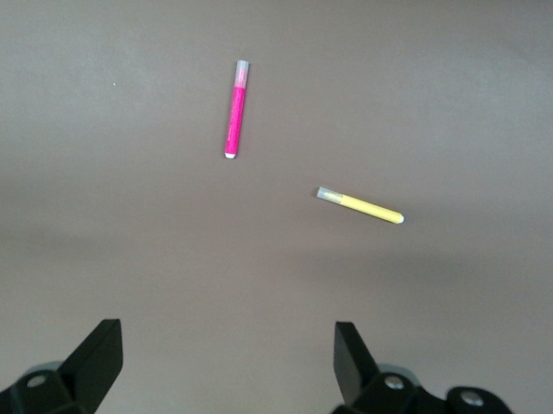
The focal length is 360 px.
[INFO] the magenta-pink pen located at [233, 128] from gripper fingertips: 380 millimetres
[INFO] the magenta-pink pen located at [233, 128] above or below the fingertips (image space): above
